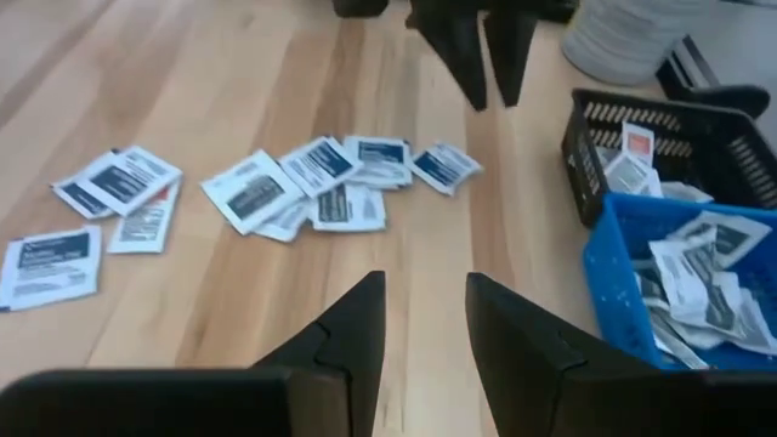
The distance between the lens and the black bin at pixel <713, 153> is 34.3 cm.
The small white packet at pixel <319, 165> measures 4.8 cm across.
